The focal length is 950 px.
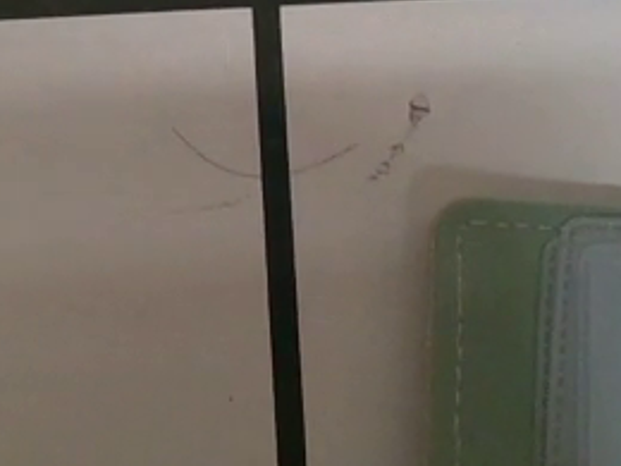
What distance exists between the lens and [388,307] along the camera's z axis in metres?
0.131

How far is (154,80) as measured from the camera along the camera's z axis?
0.426ft

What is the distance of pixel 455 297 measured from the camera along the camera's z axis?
131mm

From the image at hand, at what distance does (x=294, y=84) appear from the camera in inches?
5.18

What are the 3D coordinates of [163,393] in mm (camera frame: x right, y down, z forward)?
(-20, 22, 127)

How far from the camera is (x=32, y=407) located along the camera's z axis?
0.125 m

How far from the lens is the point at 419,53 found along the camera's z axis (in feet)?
0.438

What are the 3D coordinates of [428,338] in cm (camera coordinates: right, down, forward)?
(1.6, 1.4, 13.1)

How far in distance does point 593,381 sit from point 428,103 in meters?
0.043

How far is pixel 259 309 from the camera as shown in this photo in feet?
0.423

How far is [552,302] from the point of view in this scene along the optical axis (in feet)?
0.426

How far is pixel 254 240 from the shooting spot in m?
0.130

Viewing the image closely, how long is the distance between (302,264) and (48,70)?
1.74 inches

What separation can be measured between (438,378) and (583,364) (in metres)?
0.019

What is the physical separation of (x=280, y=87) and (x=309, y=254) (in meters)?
0.024

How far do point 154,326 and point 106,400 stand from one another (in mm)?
12

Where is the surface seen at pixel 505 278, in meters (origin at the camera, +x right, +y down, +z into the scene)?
(0.026, 0.006, 0.132)

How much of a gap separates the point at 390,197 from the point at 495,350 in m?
0.025
